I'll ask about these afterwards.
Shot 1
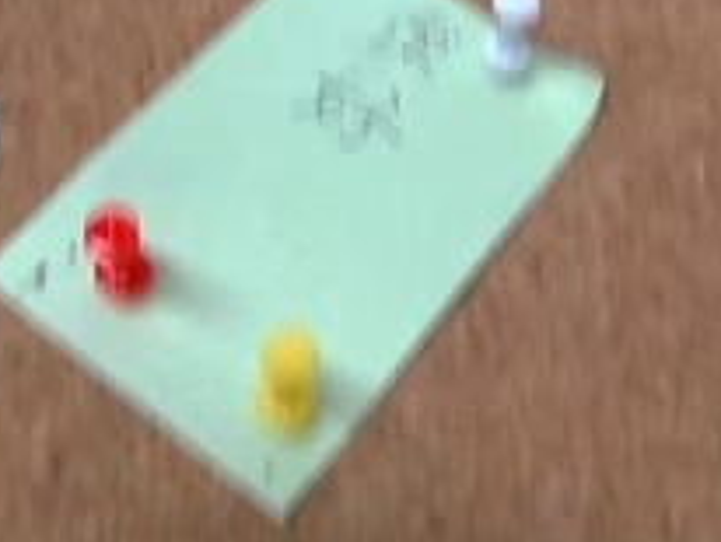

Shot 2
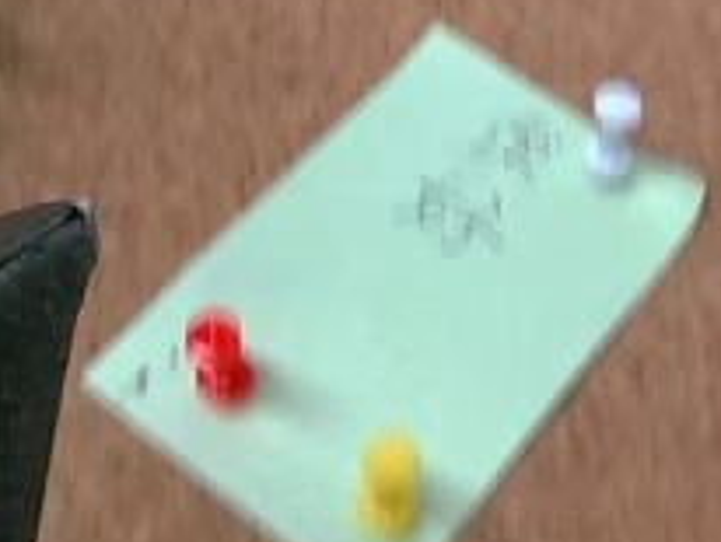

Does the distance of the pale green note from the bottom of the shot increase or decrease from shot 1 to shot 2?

Decrease.

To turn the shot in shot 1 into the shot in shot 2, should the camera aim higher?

Yes.

